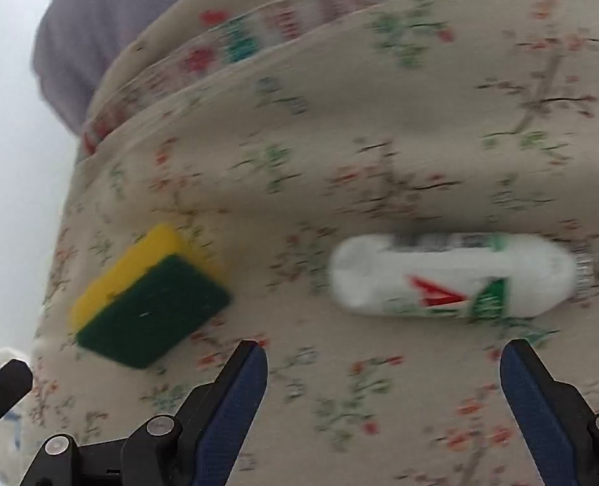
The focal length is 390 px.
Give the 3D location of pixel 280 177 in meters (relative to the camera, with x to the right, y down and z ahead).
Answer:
(-0.009, -0.029, 0.174)

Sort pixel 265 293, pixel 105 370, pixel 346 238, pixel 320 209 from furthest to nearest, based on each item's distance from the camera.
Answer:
pixel 105 370 > pixel 265 293 > pixel 346 238 > pixel 320 209

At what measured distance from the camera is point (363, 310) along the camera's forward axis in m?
0.177

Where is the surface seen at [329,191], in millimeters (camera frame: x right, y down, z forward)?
(13, -22, 169)

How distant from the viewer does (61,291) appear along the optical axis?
12.06 inches

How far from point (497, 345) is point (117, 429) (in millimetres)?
234

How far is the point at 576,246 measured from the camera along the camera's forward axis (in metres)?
0.158

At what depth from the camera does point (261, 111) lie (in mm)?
169

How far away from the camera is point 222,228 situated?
229mm

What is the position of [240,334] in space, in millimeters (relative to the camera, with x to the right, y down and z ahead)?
(-35, 52, 219)

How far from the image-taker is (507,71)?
0.136 meters

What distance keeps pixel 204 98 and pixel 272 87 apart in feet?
0.120

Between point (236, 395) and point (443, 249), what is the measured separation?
10.9 centimetres

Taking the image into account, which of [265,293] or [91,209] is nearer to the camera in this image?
[265,293]

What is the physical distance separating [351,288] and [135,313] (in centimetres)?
11.4

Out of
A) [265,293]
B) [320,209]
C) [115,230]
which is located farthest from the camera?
[115,230]

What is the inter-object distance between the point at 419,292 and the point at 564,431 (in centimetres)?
10.3

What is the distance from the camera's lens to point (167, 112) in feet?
0.618

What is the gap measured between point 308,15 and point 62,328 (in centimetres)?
29.8

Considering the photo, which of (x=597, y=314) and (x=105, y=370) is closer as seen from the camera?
(x=597, y=314)

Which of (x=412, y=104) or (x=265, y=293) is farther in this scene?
(x=265, y=293)

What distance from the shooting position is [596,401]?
0.127 meters

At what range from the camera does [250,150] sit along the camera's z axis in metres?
0.180
